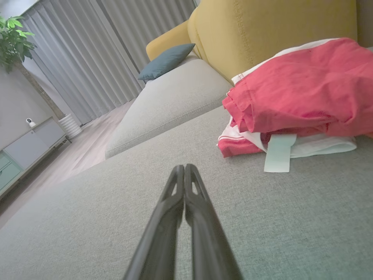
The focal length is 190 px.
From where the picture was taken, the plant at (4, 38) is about 2.6 m away.
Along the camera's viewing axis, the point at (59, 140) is 2.8 m out.
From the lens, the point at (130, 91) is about 3.9 m away.
